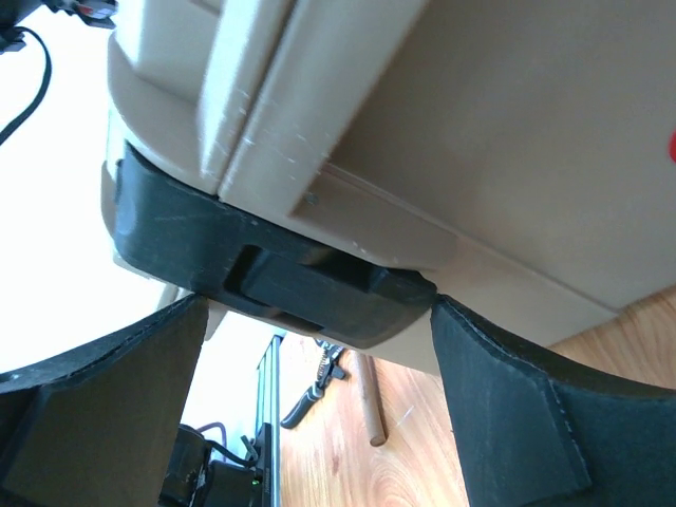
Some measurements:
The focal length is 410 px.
Q1. Estimate the camera's range to pixel (236,409).
A1. 815 millimeters.

Q2. Which of pixel (201,217) or pixel (281,316) is the shorter distance from the camera?
A2. Pixel (201,217).

Q3. What margin of depth does pixel (184,373) have over pixel (545,74)?
A3. 29 millimeters.

Q4. What's the camera's distance to pixel (606,236)?
A4. 143 millimeters.

Q5. depth of pixel (649,297)
A5. 171 millimeters.

